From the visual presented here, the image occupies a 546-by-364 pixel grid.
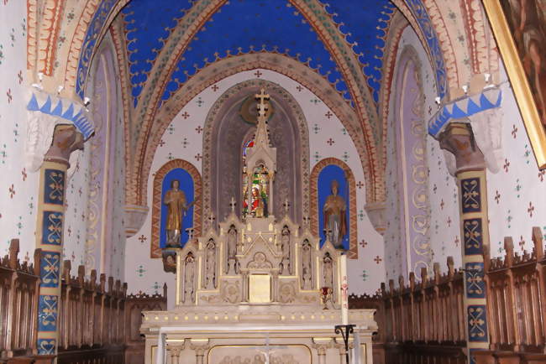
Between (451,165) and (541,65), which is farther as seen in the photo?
(451,165)

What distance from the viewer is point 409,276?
14.8m

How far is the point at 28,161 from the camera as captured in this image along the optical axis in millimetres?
10492

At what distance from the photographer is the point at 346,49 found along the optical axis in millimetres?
17406

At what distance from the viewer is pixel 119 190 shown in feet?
55.4

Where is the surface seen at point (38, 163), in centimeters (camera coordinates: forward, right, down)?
(1059, -348, -28)

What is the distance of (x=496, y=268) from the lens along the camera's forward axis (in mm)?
10297

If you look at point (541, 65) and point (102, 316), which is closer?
point (541, 65)

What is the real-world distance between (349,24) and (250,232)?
5751 mm

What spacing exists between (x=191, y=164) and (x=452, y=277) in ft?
28.3

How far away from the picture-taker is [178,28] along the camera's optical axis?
17.0 m

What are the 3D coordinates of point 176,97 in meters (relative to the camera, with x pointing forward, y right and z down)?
(18.75, -2.52, -2.22)

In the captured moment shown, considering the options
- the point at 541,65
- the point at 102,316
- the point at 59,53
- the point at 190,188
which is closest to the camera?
the point at 541,65

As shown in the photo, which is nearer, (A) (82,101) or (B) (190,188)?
(A) (82,101)

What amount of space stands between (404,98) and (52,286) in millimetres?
9124

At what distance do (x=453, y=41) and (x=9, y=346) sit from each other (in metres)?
7.92

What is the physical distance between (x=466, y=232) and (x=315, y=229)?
731 cm

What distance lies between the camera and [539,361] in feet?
28.8

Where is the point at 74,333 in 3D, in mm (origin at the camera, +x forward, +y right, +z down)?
(12562, -3494, 2667)

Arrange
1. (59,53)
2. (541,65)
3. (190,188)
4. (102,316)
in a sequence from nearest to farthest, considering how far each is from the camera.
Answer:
(541,65) → (59,53) → (102,316) → (190,188)

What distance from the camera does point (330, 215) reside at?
1803cm

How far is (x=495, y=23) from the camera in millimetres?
8539

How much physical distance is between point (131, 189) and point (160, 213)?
1.01m
